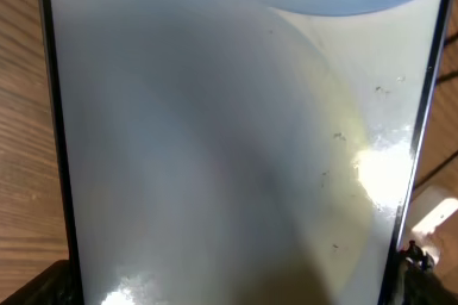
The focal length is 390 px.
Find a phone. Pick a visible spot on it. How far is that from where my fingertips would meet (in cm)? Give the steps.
Where the fingertips would meet: at (212, 283), depth ≈ 9.5 cm
Phone: at (243, 44), depth ≈ 7.4 cm
Ahead = object depth - fingertip depth = 7.4 - 9.5 = -2.1 cm
Right of the fingertips ≈ 0.6 cm
Down from the fingertips ≈ -5.3 cm
Total distance = sqrt(ahead^2 + right^2 + down^2) = sqrt((-2.1)^2 + 0.6^2 + (-5.3)^2) = 5.7 cm
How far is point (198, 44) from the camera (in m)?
0.074
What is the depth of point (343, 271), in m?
0.093
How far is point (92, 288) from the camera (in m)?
0.092
